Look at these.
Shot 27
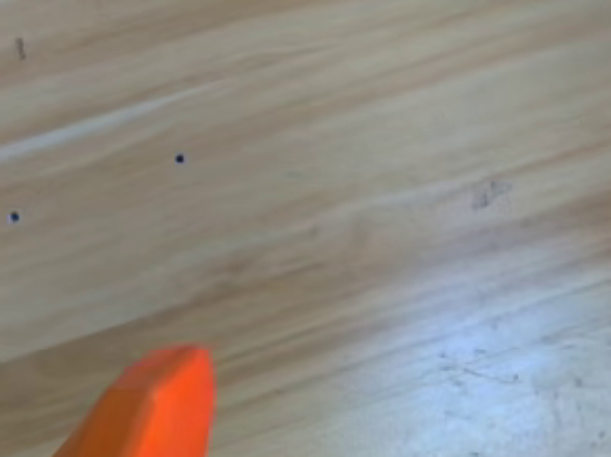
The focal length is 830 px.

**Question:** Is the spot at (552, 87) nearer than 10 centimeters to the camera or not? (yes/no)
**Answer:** no

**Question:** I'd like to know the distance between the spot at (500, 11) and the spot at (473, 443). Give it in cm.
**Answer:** 17.4 centimeters

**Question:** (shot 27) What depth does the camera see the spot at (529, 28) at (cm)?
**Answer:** 32.8 centimeters

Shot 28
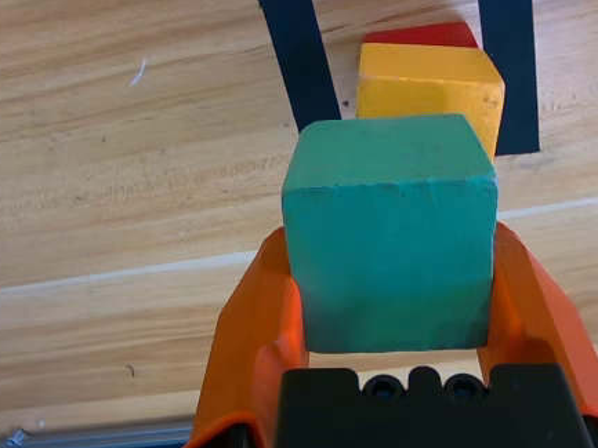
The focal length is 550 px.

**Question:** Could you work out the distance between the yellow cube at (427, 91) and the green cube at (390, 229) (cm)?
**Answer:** 5.5 centimeters

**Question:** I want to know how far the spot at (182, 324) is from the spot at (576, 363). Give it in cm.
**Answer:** 25.0 centimeters

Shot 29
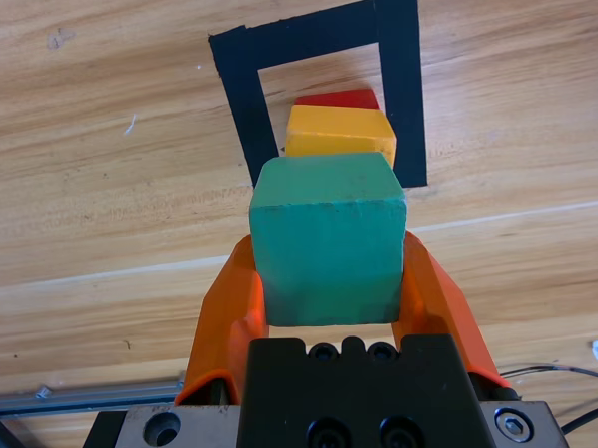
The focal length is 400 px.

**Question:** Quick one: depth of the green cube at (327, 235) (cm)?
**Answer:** 10.3 centimeters

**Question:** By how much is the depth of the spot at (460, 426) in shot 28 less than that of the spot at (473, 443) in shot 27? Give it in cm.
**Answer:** 26.5 centimeters

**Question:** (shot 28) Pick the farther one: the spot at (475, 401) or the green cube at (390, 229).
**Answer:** the green cube at (390, 229)

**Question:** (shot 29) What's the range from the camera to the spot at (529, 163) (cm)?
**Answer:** 22.1 centimeters

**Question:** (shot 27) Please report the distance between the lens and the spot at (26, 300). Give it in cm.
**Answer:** 33.6 centimeters

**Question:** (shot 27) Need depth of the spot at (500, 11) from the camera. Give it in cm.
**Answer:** 32.8 centimeters

